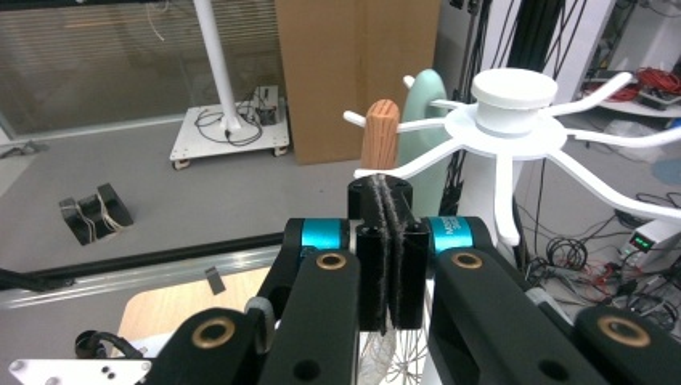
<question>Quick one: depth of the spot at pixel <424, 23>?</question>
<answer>5.3 feet.</answer>
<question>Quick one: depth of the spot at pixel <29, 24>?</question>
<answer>6.5 feet.</answer>
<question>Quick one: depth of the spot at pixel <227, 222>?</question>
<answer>5.2 feet.</answer>
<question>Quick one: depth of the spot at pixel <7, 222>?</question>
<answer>5.4 feet.</answer>
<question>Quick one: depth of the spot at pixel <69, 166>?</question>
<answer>6.6 feet.</answer>
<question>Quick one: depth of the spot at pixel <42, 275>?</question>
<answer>4.4 feet.</answer>
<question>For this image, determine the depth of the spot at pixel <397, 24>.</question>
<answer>5.2 feet.</answer>
